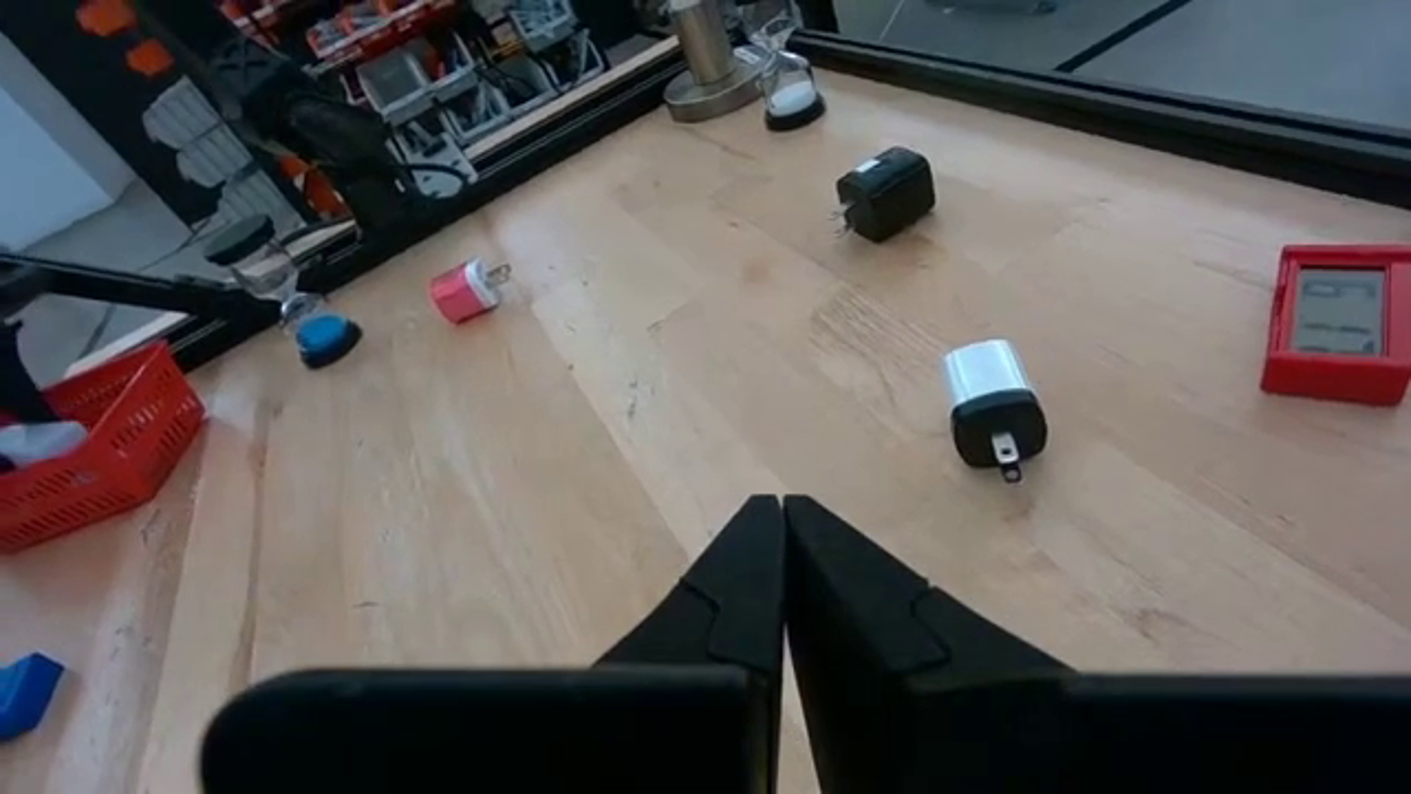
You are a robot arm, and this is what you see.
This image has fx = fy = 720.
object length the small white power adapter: 51 mm
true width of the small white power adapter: 28 mm
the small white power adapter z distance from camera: 235 mm
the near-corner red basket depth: 454 mm
